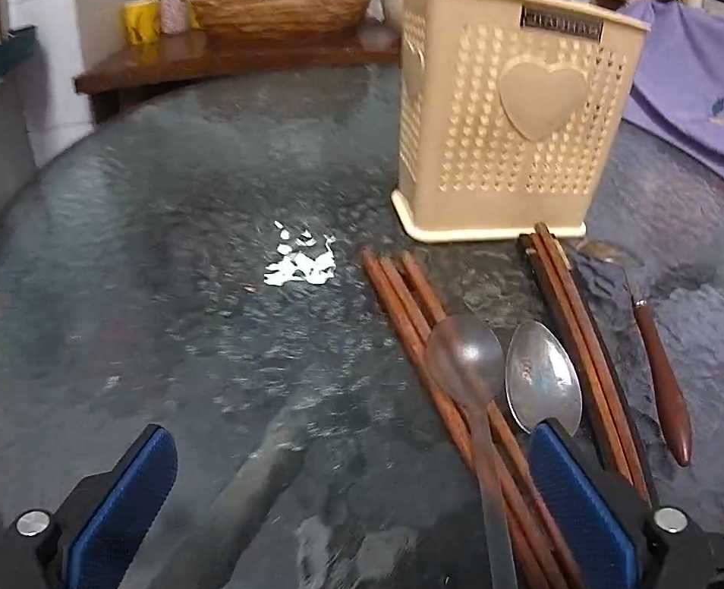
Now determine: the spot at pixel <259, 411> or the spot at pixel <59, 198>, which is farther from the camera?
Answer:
spot at pixel <59, 198>
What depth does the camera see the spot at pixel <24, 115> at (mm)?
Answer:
748
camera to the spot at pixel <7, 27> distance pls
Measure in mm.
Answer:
614
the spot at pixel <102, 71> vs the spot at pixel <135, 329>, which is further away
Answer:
spot at pixel <102, 71>
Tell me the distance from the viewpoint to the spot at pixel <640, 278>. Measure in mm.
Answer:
274
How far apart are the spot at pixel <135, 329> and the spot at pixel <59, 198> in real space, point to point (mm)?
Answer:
198
